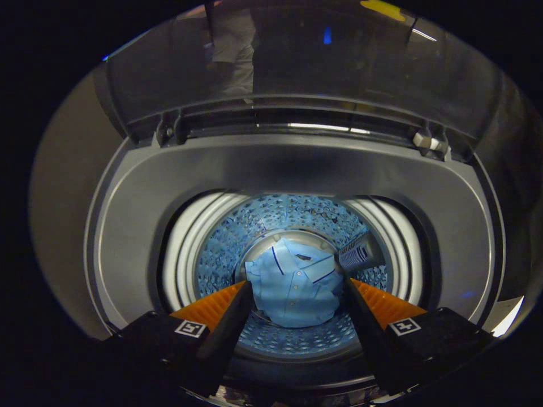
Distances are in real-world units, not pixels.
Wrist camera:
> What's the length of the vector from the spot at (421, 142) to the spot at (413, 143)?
0.4 in
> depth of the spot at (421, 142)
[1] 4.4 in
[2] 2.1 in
1
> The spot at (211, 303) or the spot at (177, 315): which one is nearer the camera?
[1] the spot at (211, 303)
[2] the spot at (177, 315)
2
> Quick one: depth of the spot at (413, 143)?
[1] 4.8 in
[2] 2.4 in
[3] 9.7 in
1
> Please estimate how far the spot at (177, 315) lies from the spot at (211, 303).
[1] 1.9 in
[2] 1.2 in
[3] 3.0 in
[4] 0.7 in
2
